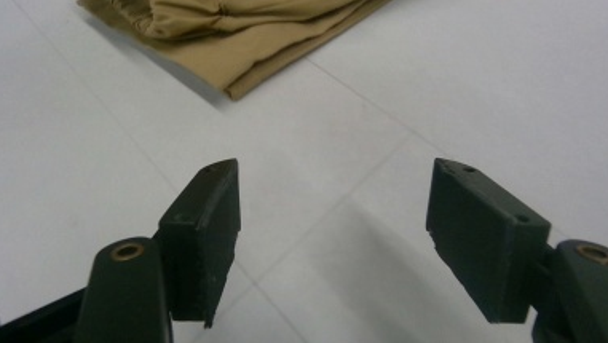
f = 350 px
depth of the spot at <171, 102>
(in centimetres) Number only.
17.3
From the camera's point of view, which is nearer: the spot at <382, 275> or the spot at <535, 225>?
spot at <535, 225>
Which is more close to camera, the spot at <78, 16> or the spot at <117, 142>?
spot at <117, 142>
What is the direct line distance between the spot at <556, 249> and the spot at <382, 275>? (in centimetres) Number only.
6.9
So how far away from us is the spot at <556, 249> in this picture? (in centimetres) Number only.
6.6
what depth is the spot at <369, 91> at
(in centimetres) Number only.
16.6
I need the actual distance from the spot at <369, 91> to the spot at <535, 225>, not the on-screen one. (in centimetres) Number only.
11.1
